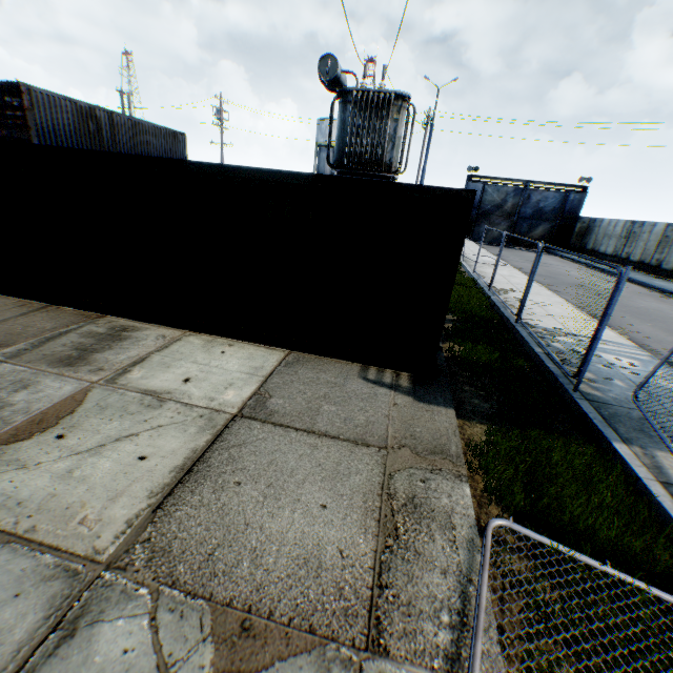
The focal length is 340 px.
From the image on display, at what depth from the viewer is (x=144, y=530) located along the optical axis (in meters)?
2.81

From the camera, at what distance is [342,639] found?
2.26 metres

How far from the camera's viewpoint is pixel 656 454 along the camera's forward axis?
177 inches

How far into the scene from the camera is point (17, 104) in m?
15.8

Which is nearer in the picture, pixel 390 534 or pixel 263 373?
pixel 390 534

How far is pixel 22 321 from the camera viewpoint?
20.4 feet

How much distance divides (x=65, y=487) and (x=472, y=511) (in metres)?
3.87

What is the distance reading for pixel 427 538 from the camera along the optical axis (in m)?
3.01

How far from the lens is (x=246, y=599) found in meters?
2.42

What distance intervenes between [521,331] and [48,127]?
2329 centimetres

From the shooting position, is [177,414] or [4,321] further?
[4,321]

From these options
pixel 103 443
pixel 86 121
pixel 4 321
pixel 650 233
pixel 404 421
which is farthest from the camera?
pixel 650 233

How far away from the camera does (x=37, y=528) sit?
2730mm

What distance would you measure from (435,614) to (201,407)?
336cm

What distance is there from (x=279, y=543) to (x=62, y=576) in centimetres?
155

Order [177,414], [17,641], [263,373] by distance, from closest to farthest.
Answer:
[17,641] < [177,414] < [263,373]

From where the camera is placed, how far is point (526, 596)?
8.48 feet

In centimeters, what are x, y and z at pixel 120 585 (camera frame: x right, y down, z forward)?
(-155, 179, 242)

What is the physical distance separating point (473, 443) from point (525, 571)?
1927 millimetres

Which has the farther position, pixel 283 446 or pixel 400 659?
pixel 283 446

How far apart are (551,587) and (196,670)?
9.29ft

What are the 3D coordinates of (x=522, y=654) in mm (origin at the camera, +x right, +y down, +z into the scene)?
(1325, 2271, 2402)

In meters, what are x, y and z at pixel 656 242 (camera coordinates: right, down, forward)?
(22.23, -6.53, 23.36)
